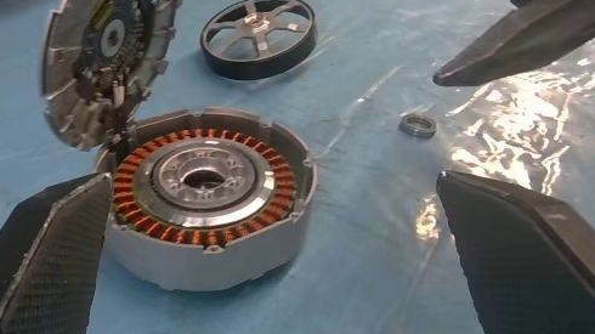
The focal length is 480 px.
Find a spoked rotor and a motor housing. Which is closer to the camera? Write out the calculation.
Spoked rotor: pixel (258, 35), depth ≈ 32.8 cm
Motor housing: pixel (204, 197), depth ≈ 18.9 cm
Comparison: 18.9 < 32.8
Answer: motor housing
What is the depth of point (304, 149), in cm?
20.7
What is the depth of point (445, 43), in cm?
37.0
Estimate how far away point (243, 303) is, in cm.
18.3
